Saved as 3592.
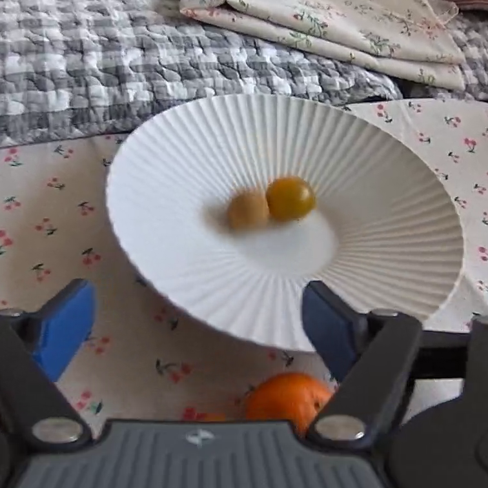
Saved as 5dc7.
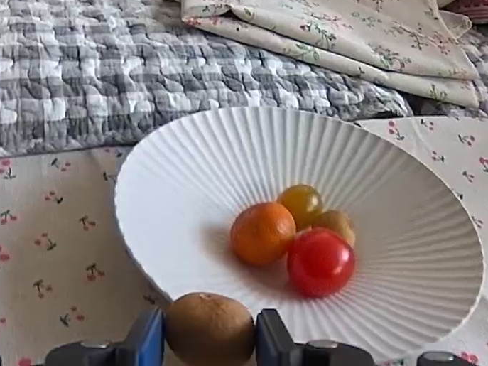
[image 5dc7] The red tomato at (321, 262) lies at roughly 27.5 cm from the camera.
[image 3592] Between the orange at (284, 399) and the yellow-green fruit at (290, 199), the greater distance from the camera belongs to the yellow-green fruit.
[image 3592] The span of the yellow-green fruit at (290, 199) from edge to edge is 3.1 cm.
